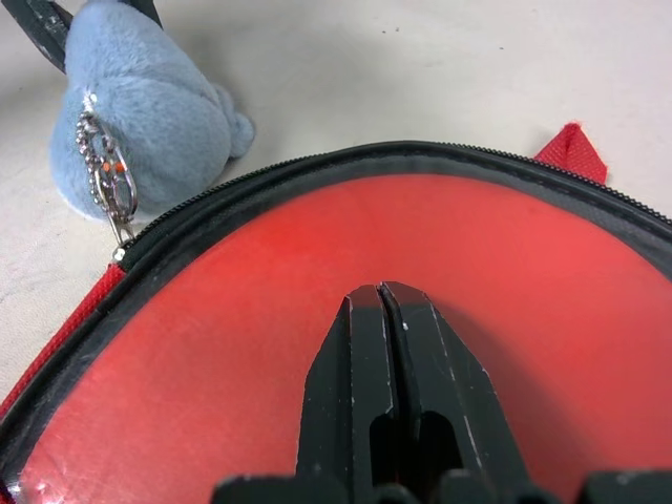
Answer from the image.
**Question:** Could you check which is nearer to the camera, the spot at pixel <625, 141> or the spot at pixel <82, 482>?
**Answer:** the spot at pixel <82, 482>

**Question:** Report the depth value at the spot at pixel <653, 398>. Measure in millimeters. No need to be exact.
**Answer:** 92 mm

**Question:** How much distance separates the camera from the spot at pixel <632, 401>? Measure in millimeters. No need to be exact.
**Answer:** 92 mm

